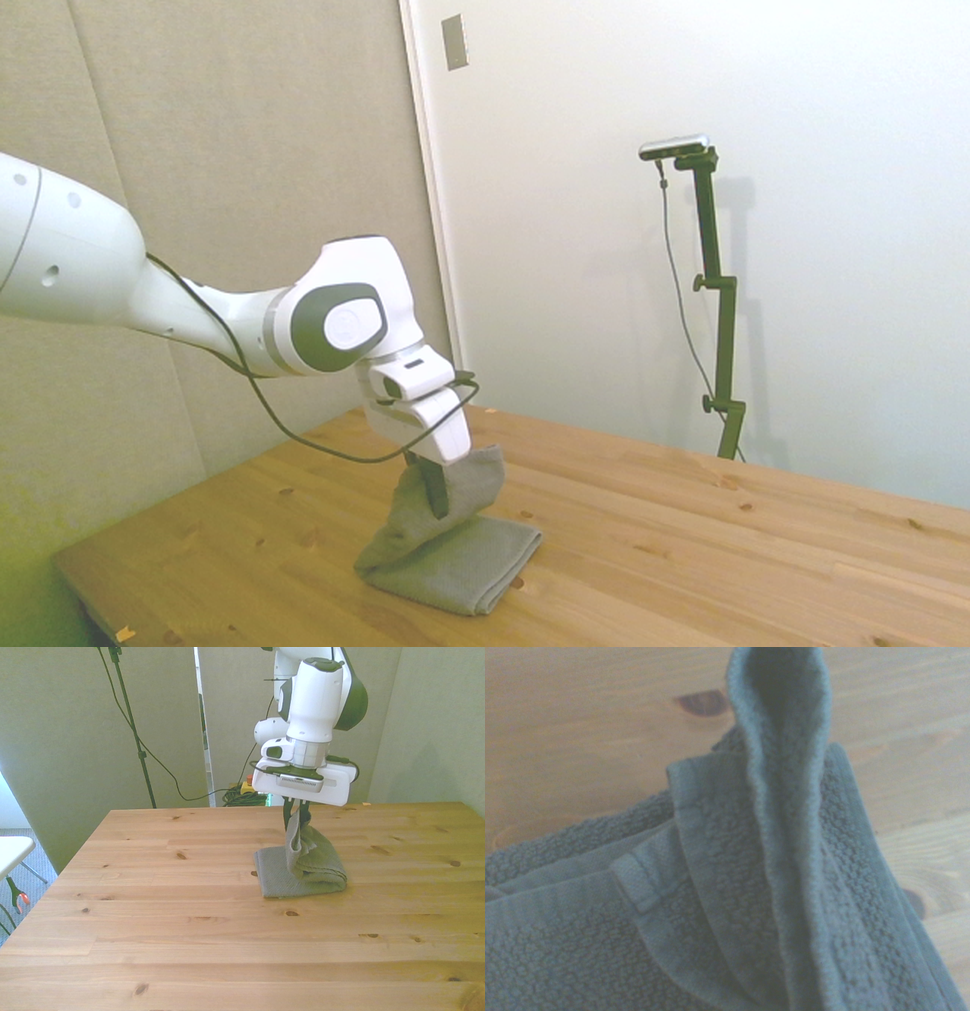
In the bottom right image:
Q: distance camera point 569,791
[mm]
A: 205 millimetres, roughly.
